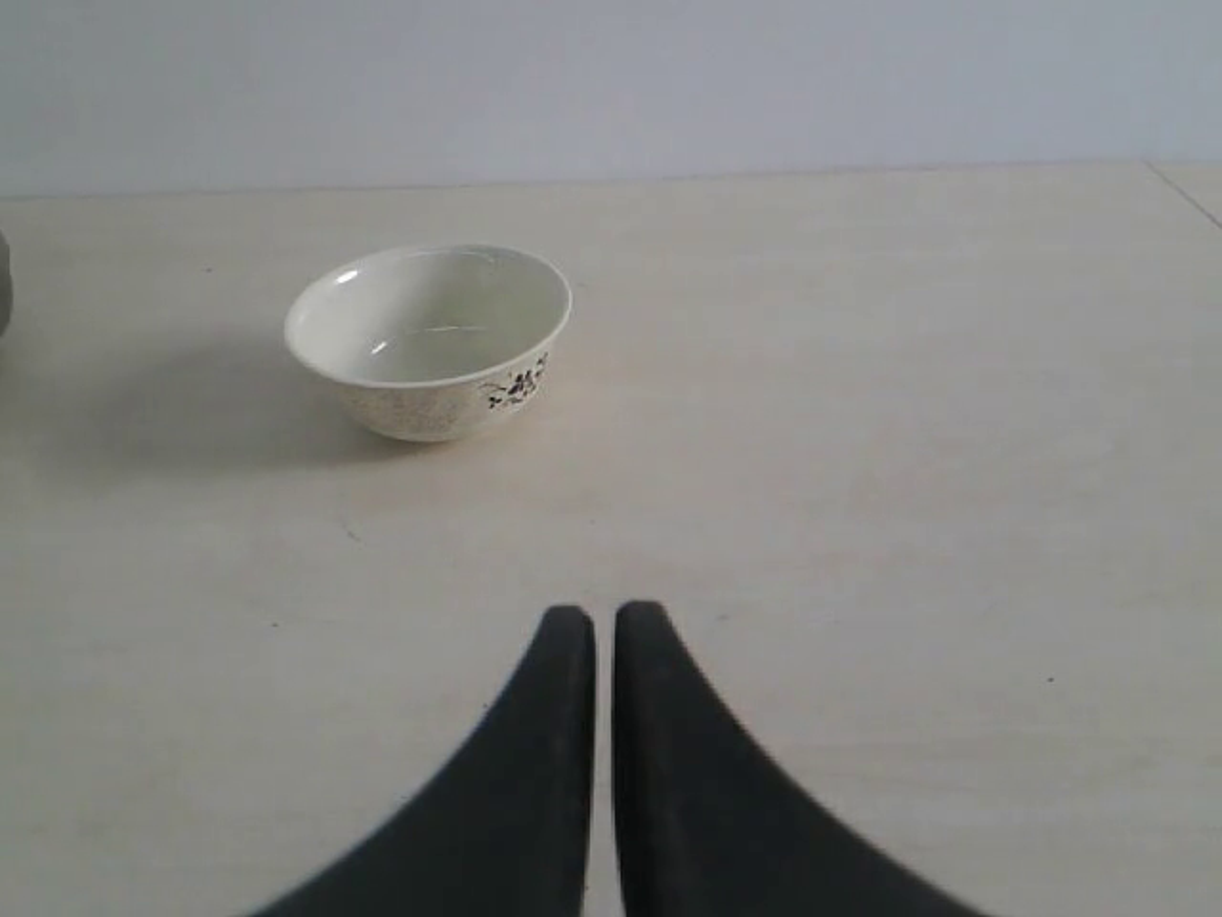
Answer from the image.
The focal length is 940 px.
<question>Can the hand, opened 0.05 meters, get around the white bowl?</question>
<answer>no</answer>
<question>Tell me the distance from the camera to the white bowl. In m, please.</question>
<answer>0.473 meters</answer>
